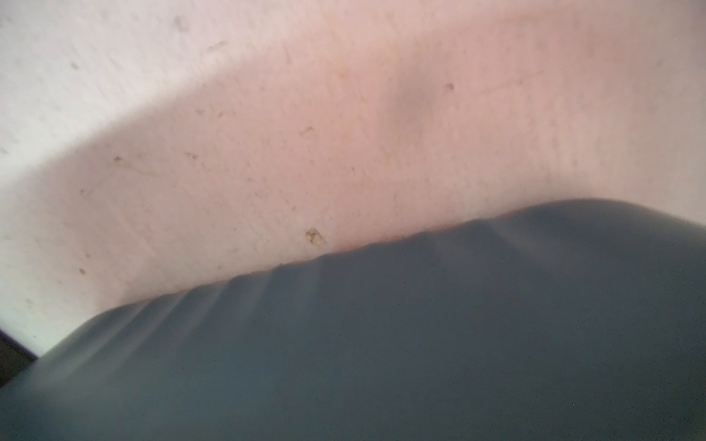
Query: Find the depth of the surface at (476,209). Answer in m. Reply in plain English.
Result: In camera coordinates, the surface at (476,209) has a depth of 0.079 m.
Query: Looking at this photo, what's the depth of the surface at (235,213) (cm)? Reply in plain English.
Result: The surface at (235,213) appears at a camera distance of 8.2 cm.
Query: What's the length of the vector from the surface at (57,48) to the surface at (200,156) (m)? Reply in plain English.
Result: distance from the surface at (57,48) to the surface at (200,156) is roughly 0.040 m
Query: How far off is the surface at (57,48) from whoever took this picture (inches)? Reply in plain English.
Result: The camera sees the surface at (57,48) at a depth of 2.5 in.
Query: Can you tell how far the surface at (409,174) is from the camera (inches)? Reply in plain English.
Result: From where the picture was taken, the surface at (409,174) is about 3.0 in away.
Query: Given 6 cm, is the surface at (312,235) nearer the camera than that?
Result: No.
